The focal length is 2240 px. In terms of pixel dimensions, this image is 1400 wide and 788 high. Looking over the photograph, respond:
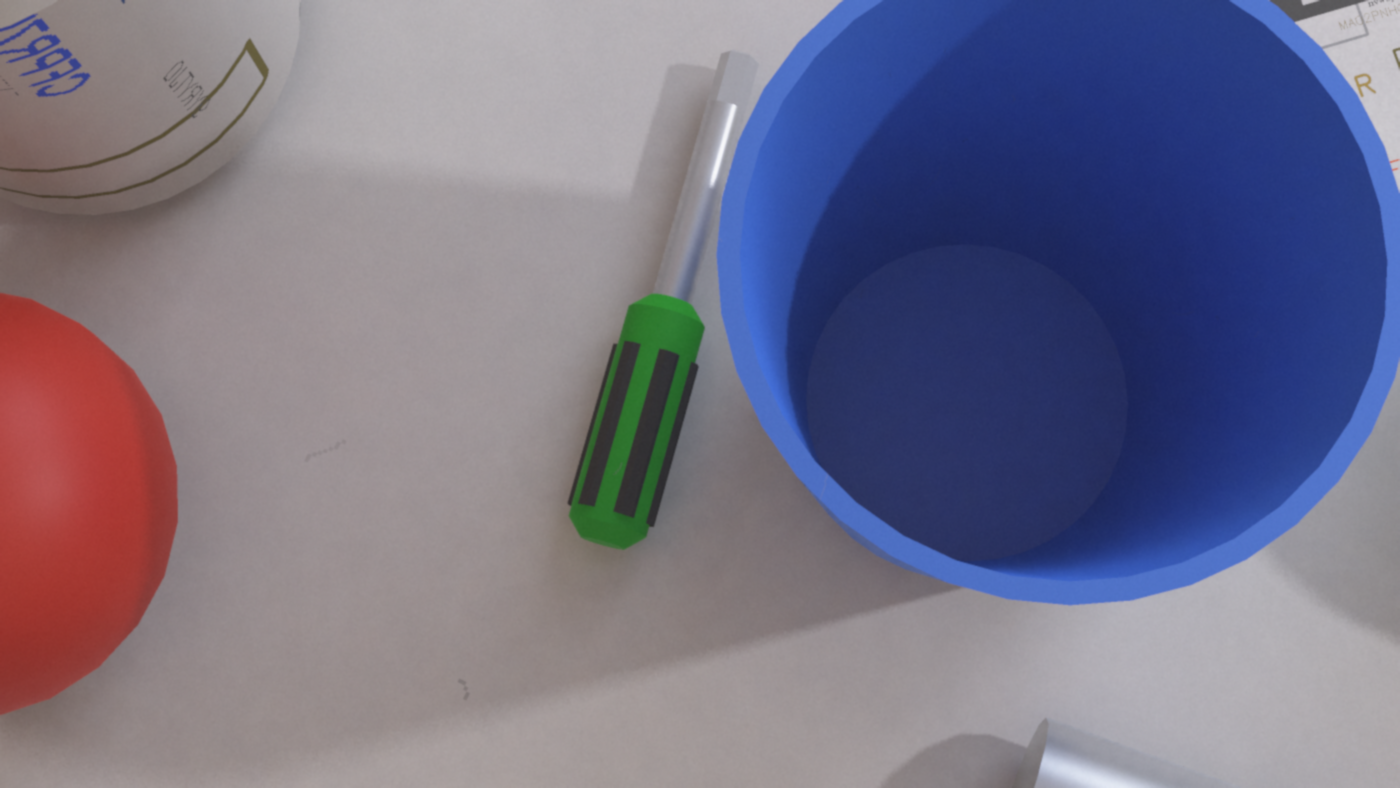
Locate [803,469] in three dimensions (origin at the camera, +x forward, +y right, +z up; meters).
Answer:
(0.284, 0.013, -0.010)

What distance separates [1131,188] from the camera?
354mm

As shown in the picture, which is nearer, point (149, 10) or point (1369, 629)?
point (149, 10)

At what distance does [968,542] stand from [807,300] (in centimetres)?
5.4

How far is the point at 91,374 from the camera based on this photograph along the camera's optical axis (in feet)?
1.15

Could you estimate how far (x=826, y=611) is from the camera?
391 millimetres

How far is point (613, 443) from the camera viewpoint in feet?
1.25

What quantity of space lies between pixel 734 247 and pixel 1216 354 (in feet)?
0.32

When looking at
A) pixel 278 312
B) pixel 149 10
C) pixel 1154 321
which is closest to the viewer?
pixel 149 10

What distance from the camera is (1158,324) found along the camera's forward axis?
374 mm

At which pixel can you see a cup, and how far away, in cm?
(1062, 285), 39.7 cm

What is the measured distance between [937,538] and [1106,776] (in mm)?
52

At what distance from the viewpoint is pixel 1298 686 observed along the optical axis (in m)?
0.39

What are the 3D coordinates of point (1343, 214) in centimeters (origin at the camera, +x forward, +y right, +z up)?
(30.0, 8.6, 2.4)

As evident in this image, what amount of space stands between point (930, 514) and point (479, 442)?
0.264 ft

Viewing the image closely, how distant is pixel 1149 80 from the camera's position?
32.3cm

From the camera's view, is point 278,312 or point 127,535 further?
point 278,312

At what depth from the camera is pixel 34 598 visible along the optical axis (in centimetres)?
33.8
